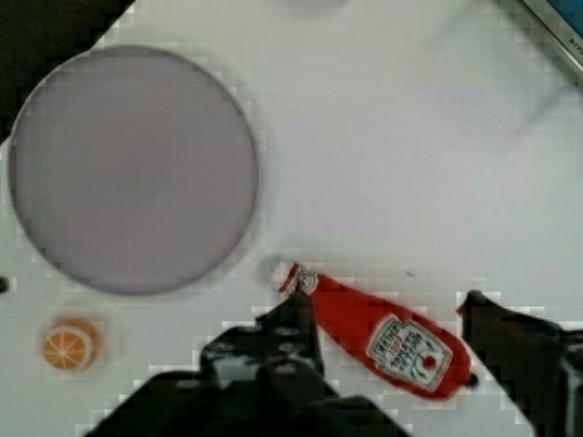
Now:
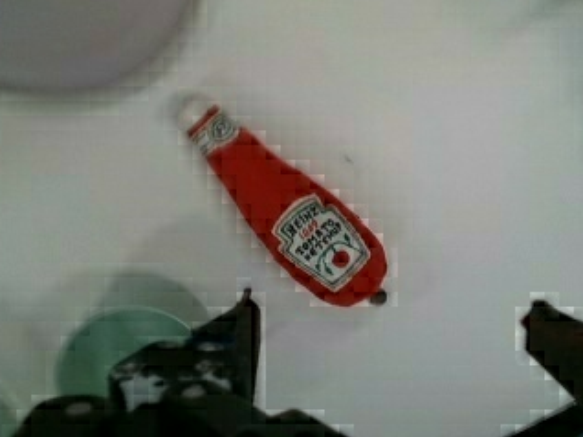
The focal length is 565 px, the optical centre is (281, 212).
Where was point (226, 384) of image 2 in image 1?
on the gripper
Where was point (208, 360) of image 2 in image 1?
on the gripper
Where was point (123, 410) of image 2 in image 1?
on the gripper
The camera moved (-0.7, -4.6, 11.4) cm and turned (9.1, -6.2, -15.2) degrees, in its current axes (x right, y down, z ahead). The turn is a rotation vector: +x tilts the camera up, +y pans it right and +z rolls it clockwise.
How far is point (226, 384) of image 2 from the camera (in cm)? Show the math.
Match in image 1: it moves with the camera, so can't triangulate
Depth ≈ 10.7 cm
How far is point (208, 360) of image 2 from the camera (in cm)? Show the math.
Match in image 1: it moves with the camera, so can't triangulate
Depth ≈ 11.7 cm
